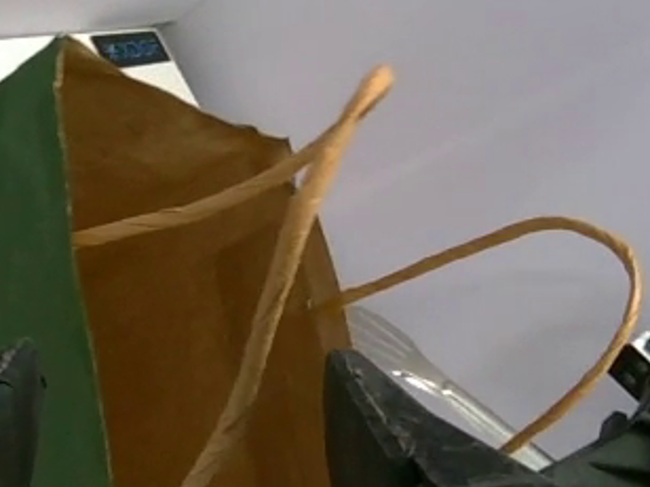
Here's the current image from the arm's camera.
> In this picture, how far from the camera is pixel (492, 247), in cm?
about 80 centimeters
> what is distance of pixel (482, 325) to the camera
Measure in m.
about 0.82 meters
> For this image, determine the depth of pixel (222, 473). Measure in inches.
about 12 inches
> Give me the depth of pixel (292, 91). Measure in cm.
about 83 centimeters
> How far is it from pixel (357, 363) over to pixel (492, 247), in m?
about 0.68 meters
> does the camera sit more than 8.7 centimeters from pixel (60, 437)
yep
